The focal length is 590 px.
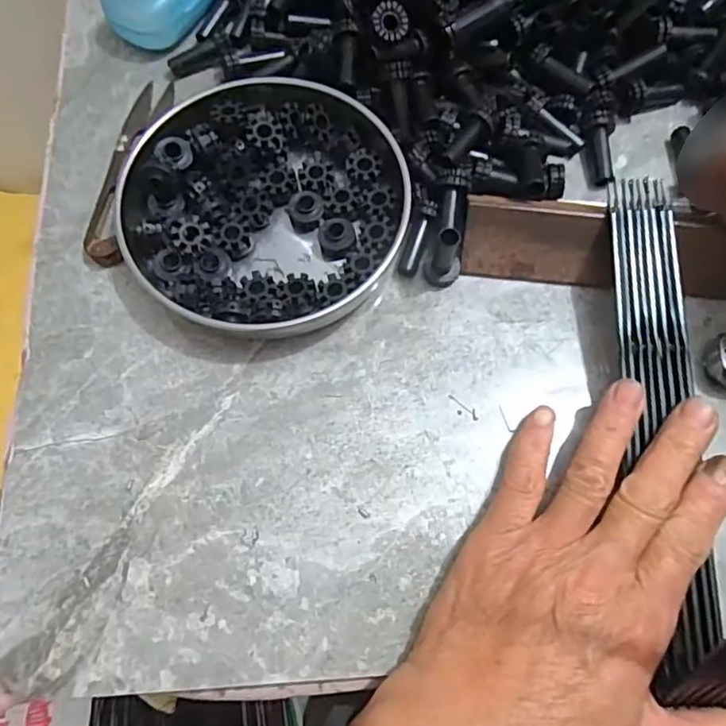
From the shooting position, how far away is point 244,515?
26.0 cm

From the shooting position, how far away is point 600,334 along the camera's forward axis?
288 millimetres

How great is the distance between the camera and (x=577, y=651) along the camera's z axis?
202 millimetres

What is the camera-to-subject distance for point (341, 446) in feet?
0.89

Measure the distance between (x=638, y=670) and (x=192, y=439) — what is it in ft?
0.66

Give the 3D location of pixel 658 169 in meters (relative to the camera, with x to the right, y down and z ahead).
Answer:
(0.162, -0.106, 0.321)

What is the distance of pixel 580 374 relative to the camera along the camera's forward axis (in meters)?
0.28

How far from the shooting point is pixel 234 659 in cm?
24.1

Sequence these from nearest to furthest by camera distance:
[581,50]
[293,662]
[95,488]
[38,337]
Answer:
[293,662] < [95,488] < [38,337] < [581,50]

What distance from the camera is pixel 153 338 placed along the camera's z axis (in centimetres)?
28.9

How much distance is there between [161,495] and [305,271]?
0.413 ft

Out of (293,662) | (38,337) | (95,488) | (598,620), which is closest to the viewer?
(598,620)

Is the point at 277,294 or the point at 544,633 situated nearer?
the point at 544,633

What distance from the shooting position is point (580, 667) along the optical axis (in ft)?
0.66

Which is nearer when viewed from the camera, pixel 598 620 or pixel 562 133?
pixel 598 620

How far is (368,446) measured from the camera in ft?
0.89

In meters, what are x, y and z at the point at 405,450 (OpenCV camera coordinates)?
(0.020, 0.040, 0.269)

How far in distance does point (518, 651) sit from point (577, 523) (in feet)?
0.18

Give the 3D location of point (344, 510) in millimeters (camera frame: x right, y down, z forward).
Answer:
(-8, 66, 261)

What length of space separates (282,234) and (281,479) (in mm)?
132

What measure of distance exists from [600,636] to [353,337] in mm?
163

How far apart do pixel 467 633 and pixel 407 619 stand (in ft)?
0.12

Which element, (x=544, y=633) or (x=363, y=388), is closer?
(x=544, y=633)
